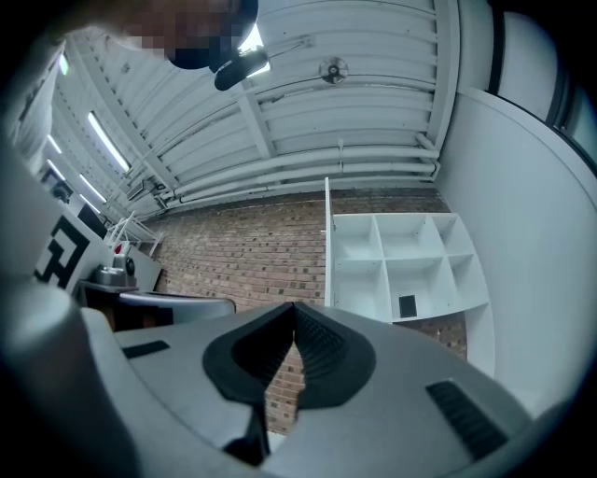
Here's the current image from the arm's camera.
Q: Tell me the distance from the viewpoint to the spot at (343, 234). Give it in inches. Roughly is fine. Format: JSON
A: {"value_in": 42}
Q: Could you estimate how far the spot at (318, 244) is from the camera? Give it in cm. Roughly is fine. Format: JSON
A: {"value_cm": 119}
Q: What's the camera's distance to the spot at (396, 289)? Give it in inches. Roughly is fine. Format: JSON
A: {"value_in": 31}
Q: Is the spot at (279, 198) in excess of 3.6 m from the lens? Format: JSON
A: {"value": false}
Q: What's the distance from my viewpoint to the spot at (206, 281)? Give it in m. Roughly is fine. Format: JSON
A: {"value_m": 1.22}
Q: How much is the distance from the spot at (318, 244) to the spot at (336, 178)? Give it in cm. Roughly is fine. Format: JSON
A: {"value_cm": 72}
